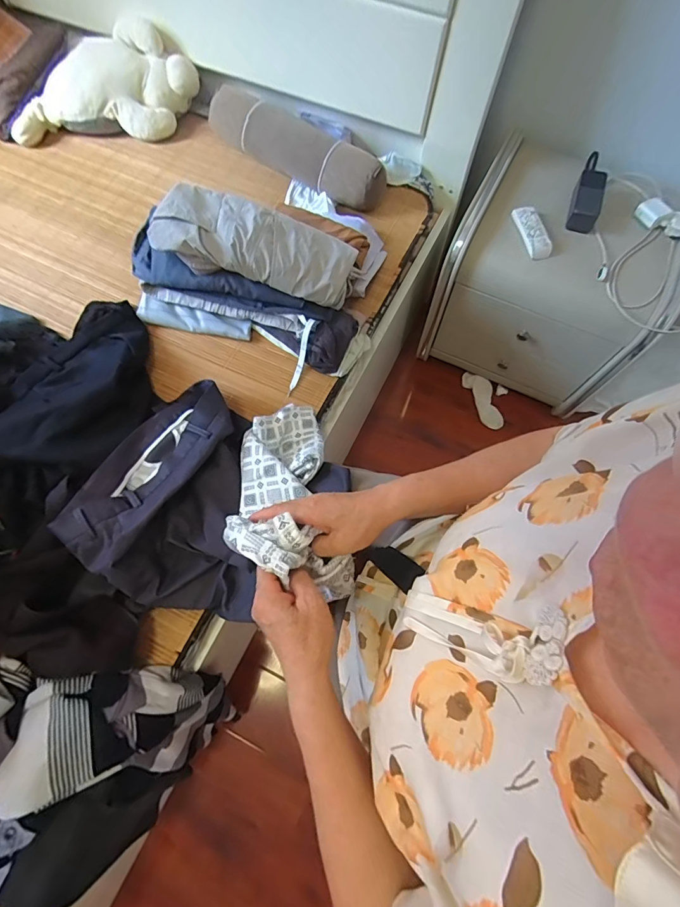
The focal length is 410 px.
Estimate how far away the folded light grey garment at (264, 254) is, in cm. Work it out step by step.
Edges: (150, 215), (353, 270)
True span ≈ 39.8 cm
Span in pixels = √((353 − 150)² + (270 − 215)²) = 210 px
Distance = focal length × true span ÷ span in pixels = 410 × 39.8 ÷ 210 = 77.7 cm
